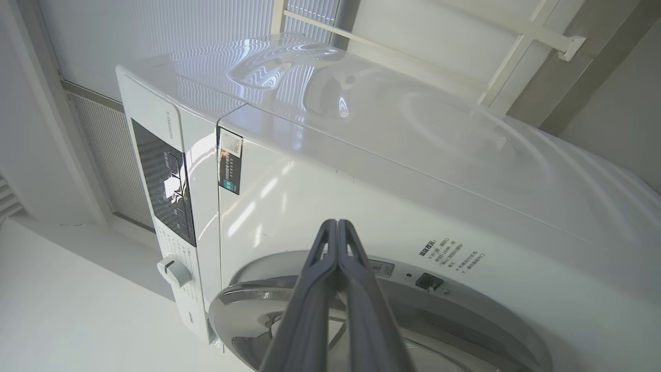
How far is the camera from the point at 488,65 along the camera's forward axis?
2.753ft

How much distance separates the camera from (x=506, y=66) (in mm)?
797

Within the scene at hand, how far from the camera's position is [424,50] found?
0.824 m

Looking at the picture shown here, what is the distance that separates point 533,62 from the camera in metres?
0.861

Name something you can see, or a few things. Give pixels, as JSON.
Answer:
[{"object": "dial knob", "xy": [175, 269]}, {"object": "control panel", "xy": [165, 191]}]

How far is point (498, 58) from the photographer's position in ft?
2.737

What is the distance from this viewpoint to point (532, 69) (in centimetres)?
87.7
